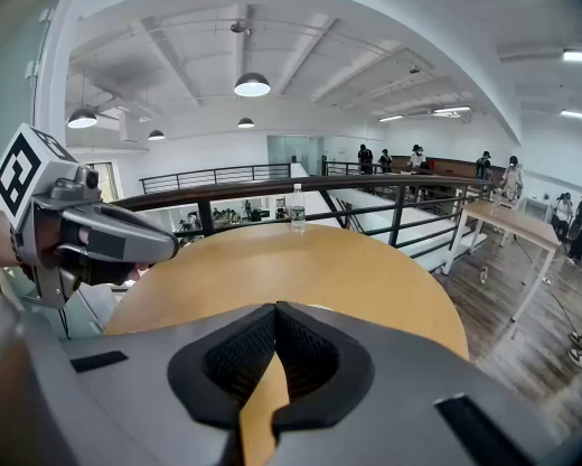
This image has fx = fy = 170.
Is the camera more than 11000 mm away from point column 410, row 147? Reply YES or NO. NO
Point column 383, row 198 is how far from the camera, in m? 4.095 m
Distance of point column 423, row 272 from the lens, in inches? 19.5 in
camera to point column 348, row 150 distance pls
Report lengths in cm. 658.4 cm
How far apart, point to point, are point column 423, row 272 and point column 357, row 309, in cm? 30.2 cm
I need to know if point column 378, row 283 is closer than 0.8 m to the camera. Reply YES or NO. YES
